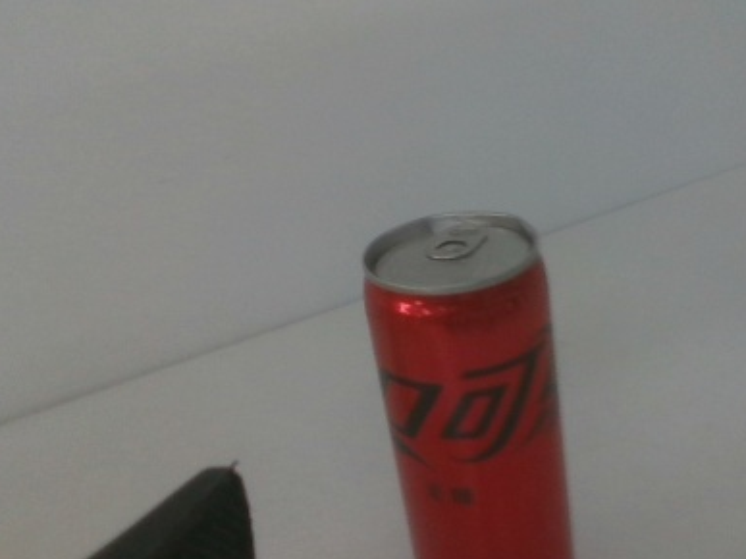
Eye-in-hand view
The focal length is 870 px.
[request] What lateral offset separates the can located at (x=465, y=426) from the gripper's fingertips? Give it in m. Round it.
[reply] 0.01 m to the left
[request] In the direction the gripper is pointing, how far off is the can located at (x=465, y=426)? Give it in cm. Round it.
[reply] 12 cm
